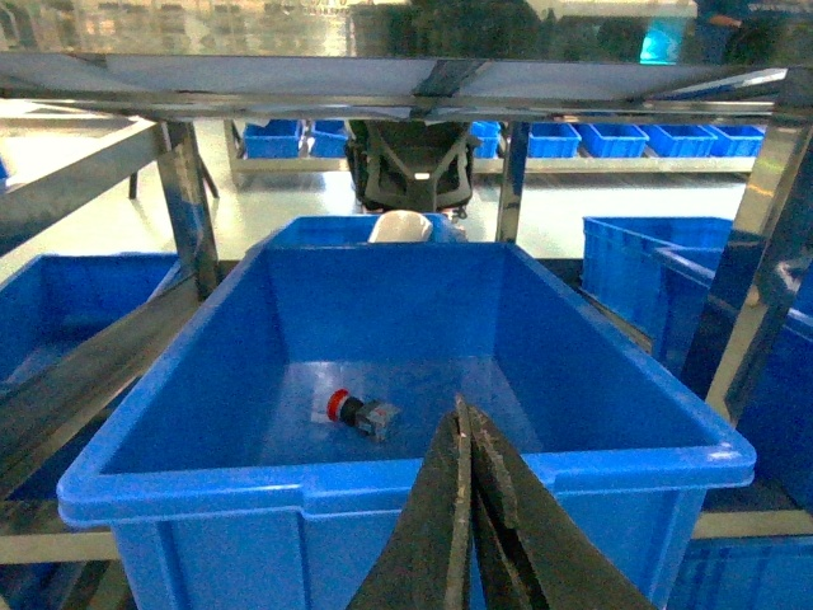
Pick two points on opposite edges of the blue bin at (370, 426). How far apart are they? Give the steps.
Real span ≈ 34.7 cm
Edge pixels: (104, 426), (727, 426)
Span in pixels = 727 - 104 = 623 px
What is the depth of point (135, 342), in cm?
80.3
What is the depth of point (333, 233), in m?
1.091
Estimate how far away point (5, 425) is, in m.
0.531
